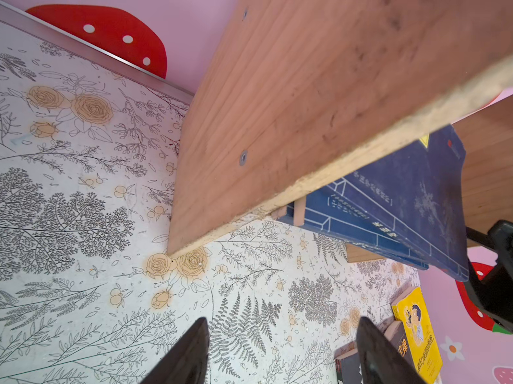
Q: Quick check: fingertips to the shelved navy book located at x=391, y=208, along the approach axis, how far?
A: Approximately 50 millimetres.
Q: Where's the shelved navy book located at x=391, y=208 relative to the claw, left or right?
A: Right!
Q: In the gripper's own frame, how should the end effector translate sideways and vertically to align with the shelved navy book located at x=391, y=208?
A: 62 millimetres to the right, then 27 millimetres up.
